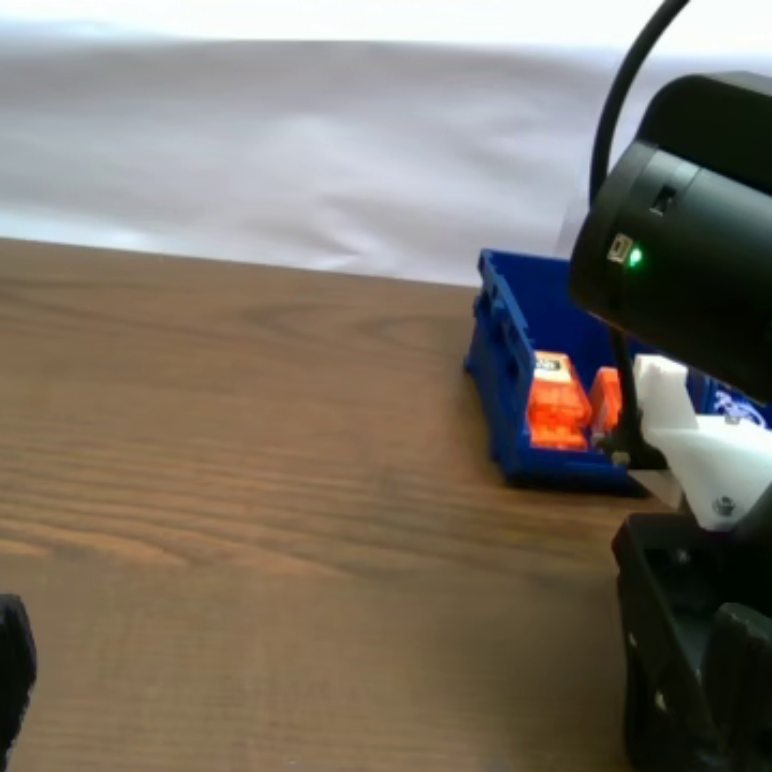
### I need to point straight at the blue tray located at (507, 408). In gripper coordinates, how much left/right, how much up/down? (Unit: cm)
7cm right and 12cm down

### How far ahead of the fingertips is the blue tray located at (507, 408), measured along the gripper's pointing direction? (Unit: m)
Roughly 0.30m

